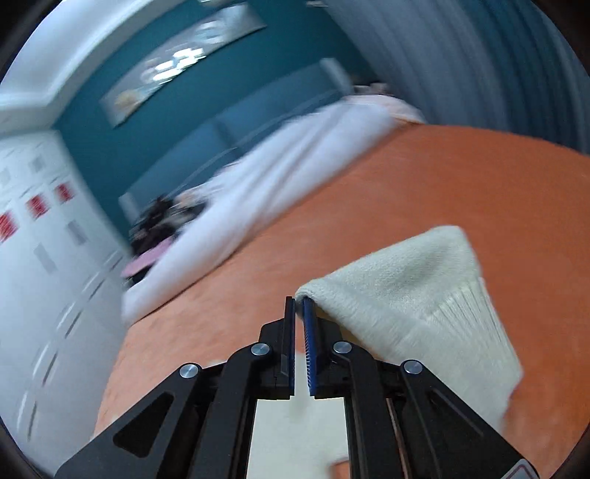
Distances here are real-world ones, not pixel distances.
The spot at pixel (190, 78) lies at a distance from the spot at pixel (263, 165) of about 4.2 feet.
The range from the camera to the spot at pixel (438, 80) is 2.9 feet.
Given the spot at pixel (263, 165) and the spot at pixel (281, 56), the farther one from the lens is the spot at pixel (281, 56).
From the spot at pixel (281, 56) to the spot at pixel (172, 85) it is 2.9 feet.
